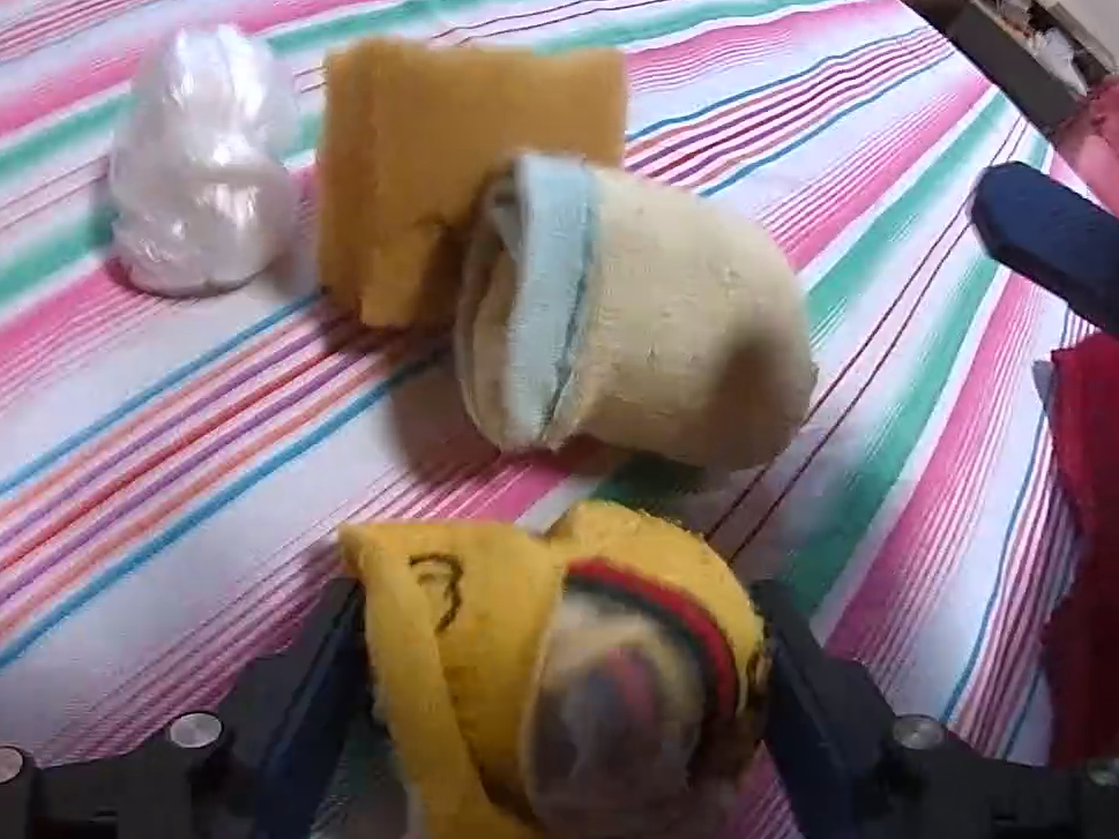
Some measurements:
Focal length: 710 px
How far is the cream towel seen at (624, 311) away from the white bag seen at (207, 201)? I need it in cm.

About 9.5 cm, straight-line.

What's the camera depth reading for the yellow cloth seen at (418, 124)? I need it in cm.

Somewhere near 12.7 cm.

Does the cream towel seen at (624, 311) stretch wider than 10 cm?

No

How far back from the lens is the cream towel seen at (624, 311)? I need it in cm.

About 12.4 cm from the camera.

